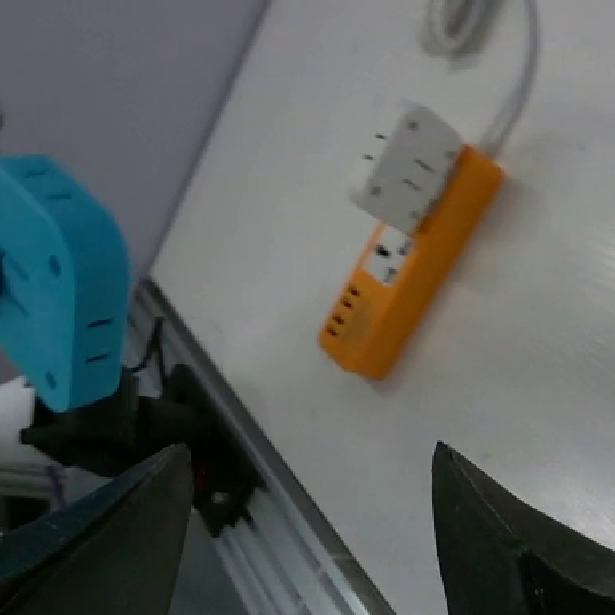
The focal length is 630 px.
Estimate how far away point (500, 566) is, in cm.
8.4
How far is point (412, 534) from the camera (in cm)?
37.9
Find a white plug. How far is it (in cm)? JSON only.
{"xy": [399, 180], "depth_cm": 35.5}
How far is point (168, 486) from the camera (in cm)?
12.9
